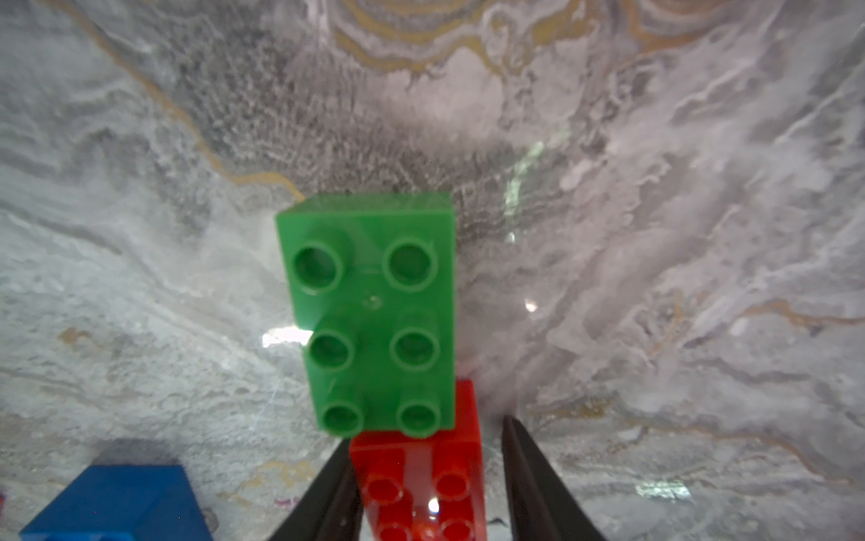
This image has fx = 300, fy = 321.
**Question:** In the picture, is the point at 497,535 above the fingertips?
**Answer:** no

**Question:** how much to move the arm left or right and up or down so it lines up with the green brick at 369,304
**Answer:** left by 12 mm and up by 56 mm

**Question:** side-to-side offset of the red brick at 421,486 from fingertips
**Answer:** left by 3 mm

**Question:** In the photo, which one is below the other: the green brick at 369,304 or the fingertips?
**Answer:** the fingertips

